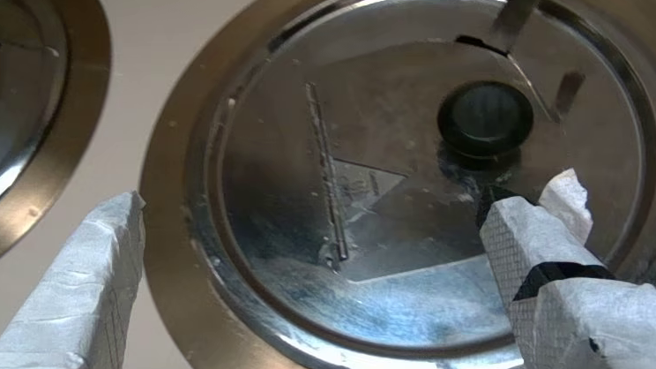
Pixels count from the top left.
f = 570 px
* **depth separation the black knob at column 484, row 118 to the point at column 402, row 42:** 4.2 centimetres
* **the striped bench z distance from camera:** not in the image
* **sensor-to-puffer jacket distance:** can't see any puffer jacket
